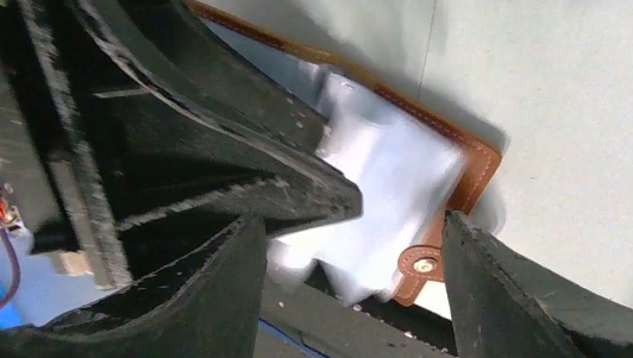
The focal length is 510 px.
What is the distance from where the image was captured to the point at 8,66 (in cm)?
13.3

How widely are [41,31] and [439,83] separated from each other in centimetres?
13.2

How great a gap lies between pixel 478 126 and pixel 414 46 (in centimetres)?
3.9

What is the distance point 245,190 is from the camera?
165 mm

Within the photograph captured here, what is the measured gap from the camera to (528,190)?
0.634ft

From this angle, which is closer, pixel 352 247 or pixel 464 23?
pixel 464 23

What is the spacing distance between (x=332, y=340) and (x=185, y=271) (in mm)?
236

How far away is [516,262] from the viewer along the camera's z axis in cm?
10.0

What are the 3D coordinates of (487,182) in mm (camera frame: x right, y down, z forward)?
(67, 1, 197)

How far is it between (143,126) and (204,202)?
0.097ft

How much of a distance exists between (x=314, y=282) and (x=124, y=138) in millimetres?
175

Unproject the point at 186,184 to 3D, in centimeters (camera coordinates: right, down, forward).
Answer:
(-4.0, 0.2, 16.1)

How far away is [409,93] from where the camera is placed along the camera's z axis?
0.203 meters

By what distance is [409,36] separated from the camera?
0.624 feet

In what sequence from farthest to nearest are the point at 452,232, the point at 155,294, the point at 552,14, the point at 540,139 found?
the point at 540,139, the point at 552,14, the point at 452,232, the point at 155,294

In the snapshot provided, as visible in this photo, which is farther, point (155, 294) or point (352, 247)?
point (352, 247)

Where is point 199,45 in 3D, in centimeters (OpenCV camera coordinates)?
(-4.3, -5.0, 19.2)

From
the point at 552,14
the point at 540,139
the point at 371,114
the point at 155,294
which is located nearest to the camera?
the point at 155,294

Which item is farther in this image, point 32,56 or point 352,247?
point 352,247

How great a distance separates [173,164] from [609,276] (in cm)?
16.6

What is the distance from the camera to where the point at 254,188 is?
0.166m

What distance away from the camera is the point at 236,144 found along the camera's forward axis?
6.21 inches

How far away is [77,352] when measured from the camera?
1.99 inches
